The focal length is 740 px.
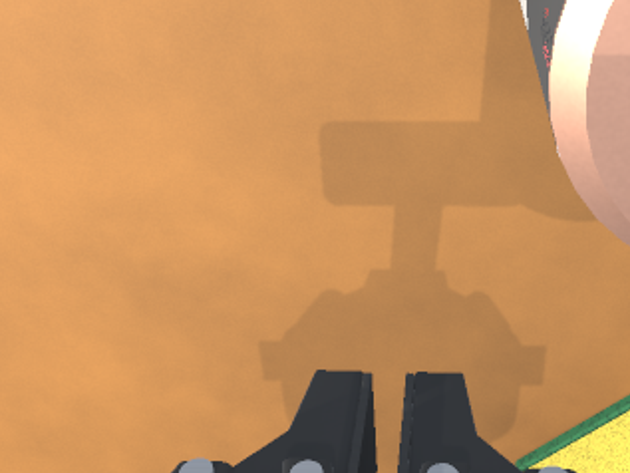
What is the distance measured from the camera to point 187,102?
233 mm

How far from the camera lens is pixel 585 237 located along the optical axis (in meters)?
0.238

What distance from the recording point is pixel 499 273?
0.826 feet

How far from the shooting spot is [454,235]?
24.6cm

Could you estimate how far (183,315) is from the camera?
284 mm

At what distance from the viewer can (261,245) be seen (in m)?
0.260
